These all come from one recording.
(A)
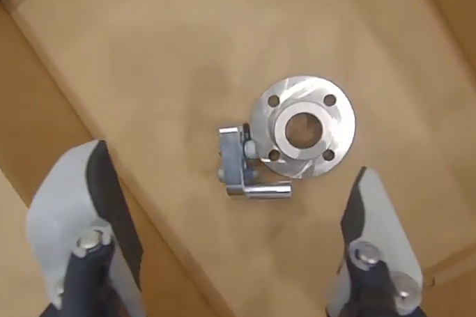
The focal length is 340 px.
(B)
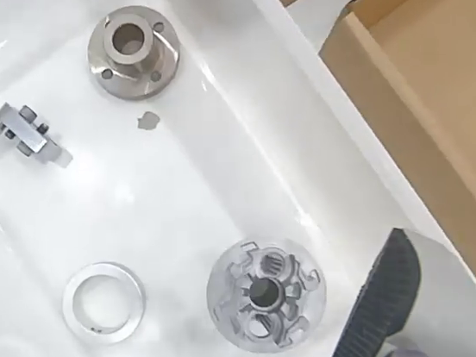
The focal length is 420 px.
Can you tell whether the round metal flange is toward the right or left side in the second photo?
Left.

